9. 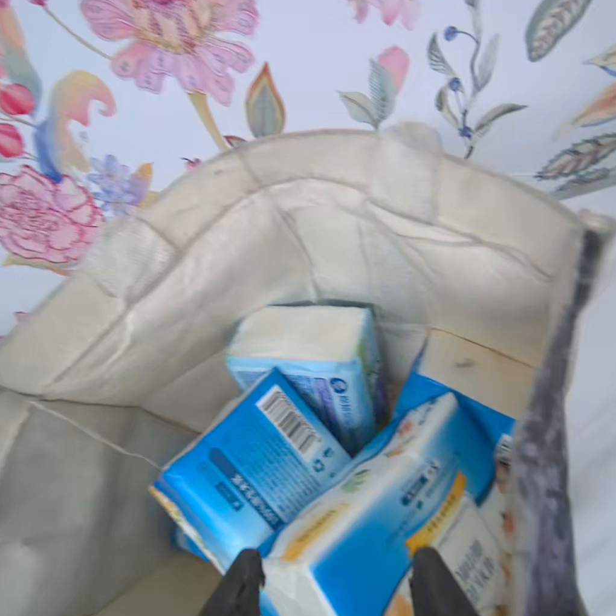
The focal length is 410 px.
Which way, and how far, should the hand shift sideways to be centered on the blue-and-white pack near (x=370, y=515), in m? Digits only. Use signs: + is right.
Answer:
0.015
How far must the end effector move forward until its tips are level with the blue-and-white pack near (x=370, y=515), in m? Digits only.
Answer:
0.069
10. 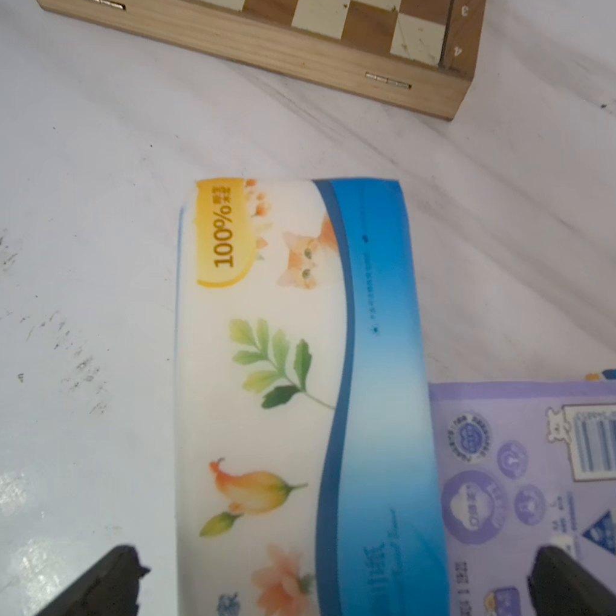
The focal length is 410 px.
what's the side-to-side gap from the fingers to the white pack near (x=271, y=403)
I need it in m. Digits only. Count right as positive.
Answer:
-0.017
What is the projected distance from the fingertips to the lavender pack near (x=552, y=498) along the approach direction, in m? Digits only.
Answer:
0.037
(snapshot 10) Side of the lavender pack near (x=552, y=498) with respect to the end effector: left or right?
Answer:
right
